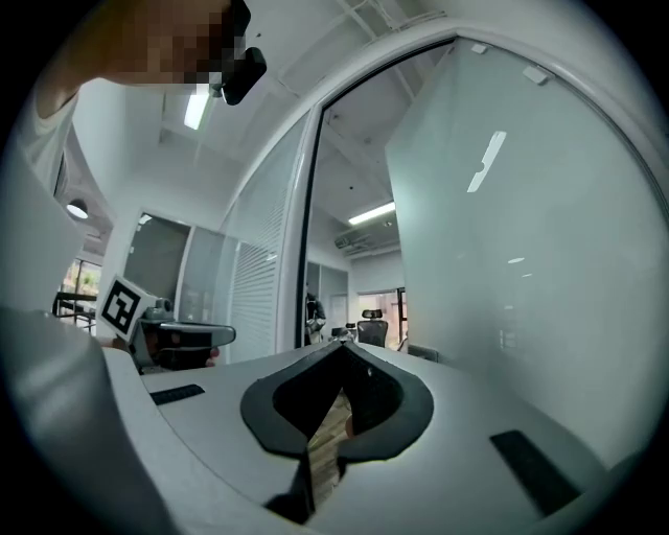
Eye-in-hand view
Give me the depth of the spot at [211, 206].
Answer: Approx. 2059 millimetres.
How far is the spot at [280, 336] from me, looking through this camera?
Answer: Approx. 390 millimetres.
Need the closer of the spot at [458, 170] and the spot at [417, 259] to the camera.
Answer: The spot at [458, 170].
